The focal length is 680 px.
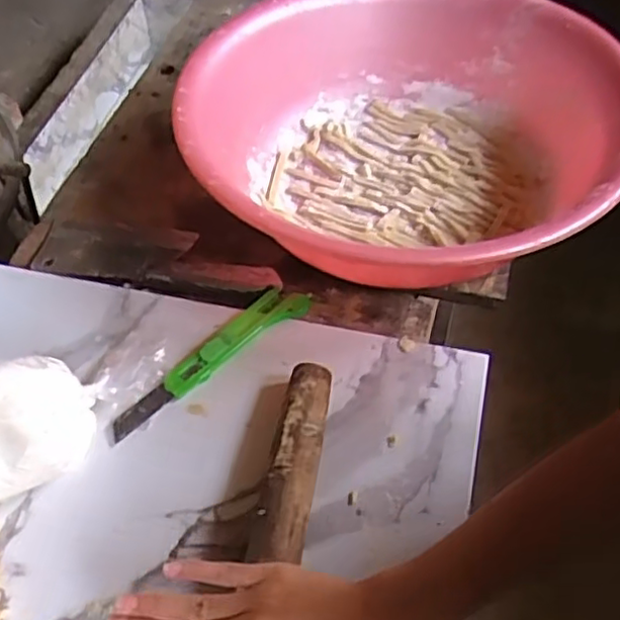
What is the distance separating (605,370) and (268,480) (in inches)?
58.68

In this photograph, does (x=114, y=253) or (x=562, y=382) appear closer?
(x=114, y=253)

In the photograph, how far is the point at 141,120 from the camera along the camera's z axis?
2.635 ft

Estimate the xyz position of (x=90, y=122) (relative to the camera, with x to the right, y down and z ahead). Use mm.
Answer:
(-662, -563, 2068)

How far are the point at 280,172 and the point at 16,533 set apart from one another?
42.7cm

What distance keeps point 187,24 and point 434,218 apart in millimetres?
461

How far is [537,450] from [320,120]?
1.214 metres

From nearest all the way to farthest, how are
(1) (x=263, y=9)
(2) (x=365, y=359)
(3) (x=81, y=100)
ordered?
(2) (x=365, y=359) < (1) (x=263, y=9) < (3) (x=81, y=100)

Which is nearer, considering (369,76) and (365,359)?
(365,359)

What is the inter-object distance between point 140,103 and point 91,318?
335 mm

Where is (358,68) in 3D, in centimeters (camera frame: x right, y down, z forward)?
(5.5, -27.6, 78.3)

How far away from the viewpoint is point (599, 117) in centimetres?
67.4

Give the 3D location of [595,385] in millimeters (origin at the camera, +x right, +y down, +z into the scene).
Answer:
(731, 195, 1734)

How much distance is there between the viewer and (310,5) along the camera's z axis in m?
0.741

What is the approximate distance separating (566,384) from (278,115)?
125.2cm

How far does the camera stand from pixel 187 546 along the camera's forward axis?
18.43 inches

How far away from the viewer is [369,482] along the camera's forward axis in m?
0.490

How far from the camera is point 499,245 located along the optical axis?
0.492 metres

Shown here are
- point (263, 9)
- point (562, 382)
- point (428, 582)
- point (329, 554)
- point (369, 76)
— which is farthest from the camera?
point (562, 382)

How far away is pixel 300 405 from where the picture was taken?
496mm

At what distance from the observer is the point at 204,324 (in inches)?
23.12

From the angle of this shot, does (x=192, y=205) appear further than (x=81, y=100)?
No

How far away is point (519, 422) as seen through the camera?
1709 millimetres
